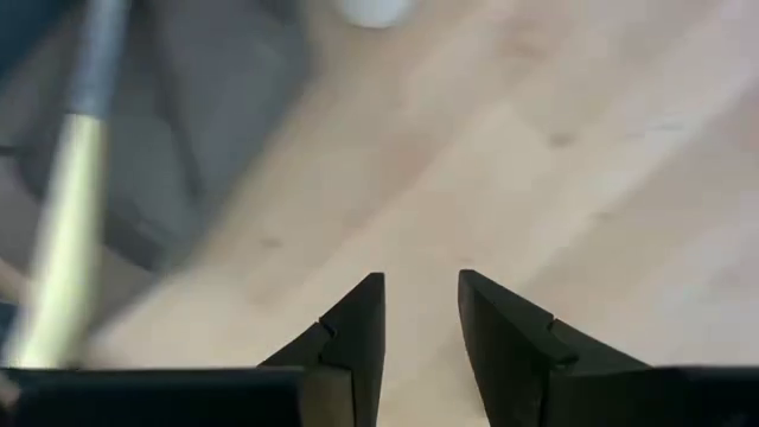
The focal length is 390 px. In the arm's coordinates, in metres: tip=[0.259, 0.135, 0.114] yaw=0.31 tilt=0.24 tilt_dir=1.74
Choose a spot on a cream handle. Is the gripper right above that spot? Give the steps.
Cream handle: pixel (53, 267)
Going straight down, the gripper lands at: (393, 228)
Gap right in the picture ~ -0.208 m
Gap up in the picture ~ -0.024 m
Picture right, in the arm's axes = (cos(yaw), sin(yaw)) = (cos(0.31), sin(0.31)) = (0.952, 0.305)
Picture up, in the arm's axes = (-sin(yaw), cos(yaw)) = (-0.305, 0.952)
Move = gap right * picture right + gap up * picture up = -0.208 * (0.952, 0.305) + (-0.024) * (-0.305, 0.952) = (-0.191, -0.086) m
Target = tip + move = (0.259, 0.135) + (-0.191, -0.086) = (0.068, 0.049) m
Length of the move = sqrt((-0.191)**2 + (-0.086)**2) = 0.209 m
Lined up (within 0.02 m)? 0.209 >= 0.02, so no
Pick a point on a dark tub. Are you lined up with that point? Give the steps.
Dark tub: pixel (203, 107)
Going straight down, the gripper lands at: (393, 228)
Gap right in the picture ~ -0.109 m
Gap up in the picture ~ 0.070 m
Picture right, in the arm's axes = (cos(yaw), sin(yaw)) = (cos(0.31), sin(0.31)) = (0.952, 0.305)
Picture up, in the arm's axes = (-sin(yaw), cos(yaw)) = (-0.305, 0.952)
Move = gap right * picture right + gap up * picture up = -0.109 * (0.952, 0.305) + 0.070 * (-0.305, 0.952) = (-0.125, 0.033) m
Target = tip + move = (0.259, 0.135) + (-0.125, 0.033) = (0.134, 0.168) m
Length of the move = sqrt((-0.125)**2 + 0.033**2) = 0.129 m
Lined up (within 0.02 m)? 0.129 >= 0.02, so no
